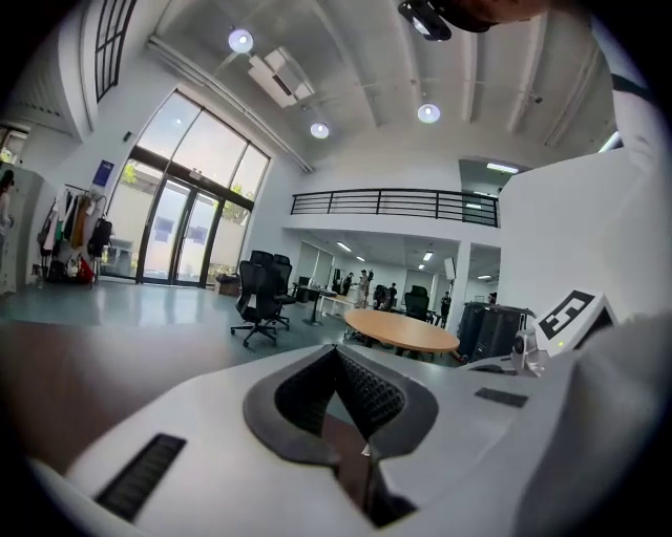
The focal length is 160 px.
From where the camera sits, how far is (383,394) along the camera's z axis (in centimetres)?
6.5
